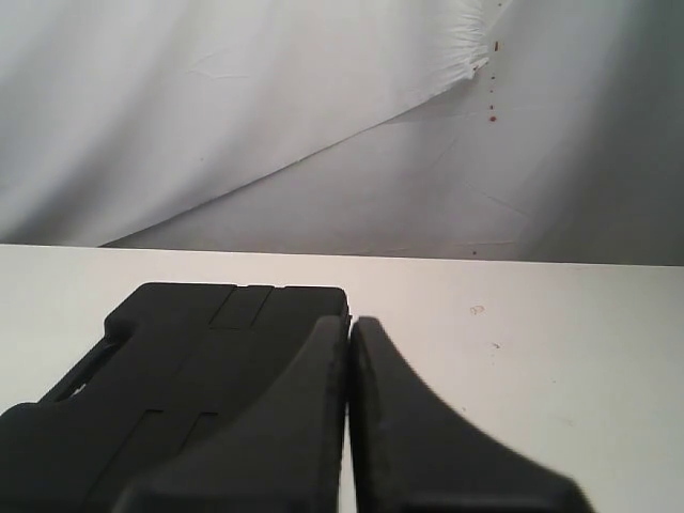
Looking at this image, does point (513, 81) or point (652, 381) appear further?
point (513, 81)

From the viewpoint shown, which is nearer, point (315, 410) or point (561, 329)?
point (315, 410)

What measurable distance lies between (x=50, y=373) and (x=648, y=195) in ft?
2.991

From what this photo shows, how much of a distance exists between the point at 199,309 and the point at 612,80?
0.723 m

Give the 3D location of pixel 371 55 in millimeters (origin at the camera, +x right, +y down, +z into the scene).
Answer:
(49, -287, 847)

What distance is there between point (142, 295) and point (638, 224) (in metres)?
0.824

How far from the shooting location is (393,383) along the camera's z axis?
8.5cm

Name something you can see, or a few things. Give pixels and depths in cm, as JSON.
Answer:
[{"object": "case", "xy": [204, 354], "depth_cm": 42.4}]

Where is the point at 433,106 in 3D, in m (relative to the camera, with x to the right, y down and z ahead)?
(0.153, -0.212, 0.874)

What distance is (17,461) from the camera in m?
0.327

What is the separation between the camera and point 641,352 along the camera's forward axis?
0.503 meters

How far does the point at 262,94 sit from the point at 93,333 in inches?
19.31

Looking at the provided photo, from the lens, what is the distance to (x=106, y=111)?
3.012ft

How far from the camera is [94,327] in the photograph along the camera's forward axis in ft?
1.879

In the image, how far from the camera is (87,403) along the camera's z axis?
375 mm

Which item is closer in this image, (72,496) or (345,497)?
(72,496)

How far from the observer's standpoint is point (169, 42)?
2.841 ft

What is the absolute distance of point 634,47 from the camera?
0.809 meters
